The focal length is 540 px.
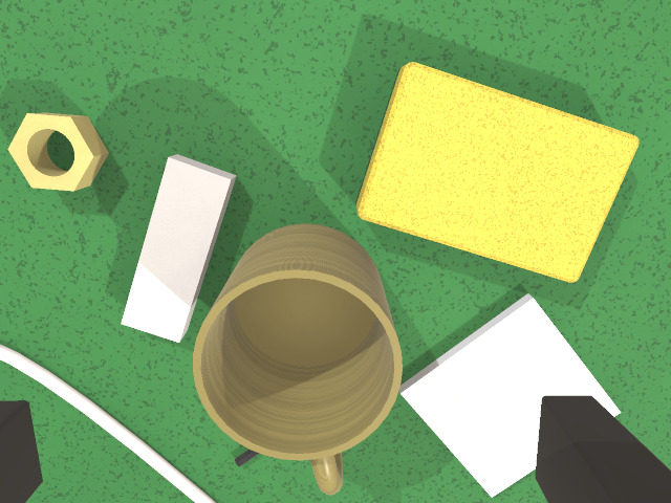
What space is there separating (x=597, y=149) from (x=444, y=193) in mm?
66

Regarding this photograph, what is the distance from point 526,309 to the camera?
0.267m

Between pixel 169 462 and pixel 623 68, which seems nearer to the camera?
pixel 623 68

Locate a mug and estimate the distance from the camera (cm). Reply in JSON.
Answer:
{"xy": [300, 350], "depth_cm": 27.4}

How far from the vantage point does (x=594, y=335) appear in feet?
0.912

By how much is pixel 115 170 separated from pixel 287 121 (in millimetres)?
84

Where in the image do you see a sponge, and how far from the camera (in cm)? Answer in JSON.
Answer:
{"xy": [492, 173], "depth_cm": 23.0}

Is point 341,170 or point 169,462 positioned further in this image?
point 169,462

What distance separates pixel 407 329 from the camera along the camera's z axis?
27.6 cm

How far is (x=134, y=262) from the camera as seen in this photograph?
0.872 ft

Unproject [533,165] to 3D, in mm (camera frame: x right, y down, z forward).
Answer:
(84, -37, 229)

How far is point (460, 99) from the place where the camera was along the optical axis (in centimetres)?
22.2

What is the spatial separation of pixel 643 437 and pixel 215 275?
0.246 m

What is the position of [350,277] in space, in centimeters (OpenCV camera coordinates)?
(0.6, 0.9, 19.7)

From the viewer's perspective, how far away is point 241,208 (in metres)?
0.259

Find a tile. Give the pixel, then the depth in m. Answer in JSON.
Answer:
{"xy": [500, 392], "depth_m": 0.278}

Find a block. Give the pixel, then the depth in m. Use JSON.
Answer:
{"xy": [177, 247], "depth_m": 0.249}

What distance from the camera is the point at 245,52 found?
0.241 meters

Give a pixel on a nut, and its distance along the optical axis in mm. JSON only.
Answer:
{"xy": [38, 156], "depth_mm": 243}

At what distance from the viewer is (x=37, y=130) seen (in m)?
0.232

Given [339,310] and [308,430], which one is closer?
[308,430]

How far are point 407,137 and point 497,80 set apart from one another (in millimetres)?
56
